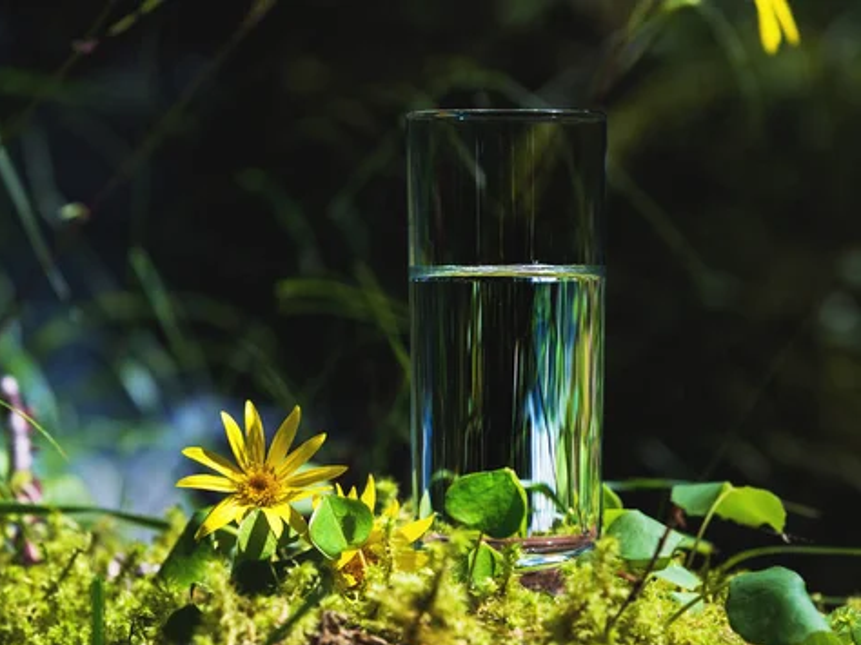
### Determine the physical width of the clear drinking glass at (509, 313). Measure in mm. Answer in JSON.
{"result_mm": 56}

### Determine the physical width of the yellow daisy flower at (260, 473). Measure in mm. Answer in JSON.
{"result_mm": 46}

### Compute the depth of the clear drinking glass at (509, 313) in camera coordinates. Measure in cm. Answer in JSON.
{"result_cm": 55}

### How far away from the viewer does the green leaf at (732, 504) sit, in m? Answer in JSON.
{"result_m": 0.58}

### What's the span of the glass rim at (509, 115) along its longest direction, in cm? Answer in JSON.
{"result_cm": 6}

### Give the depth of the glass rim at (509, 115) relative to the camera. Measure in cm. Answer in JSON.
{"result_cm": 55}

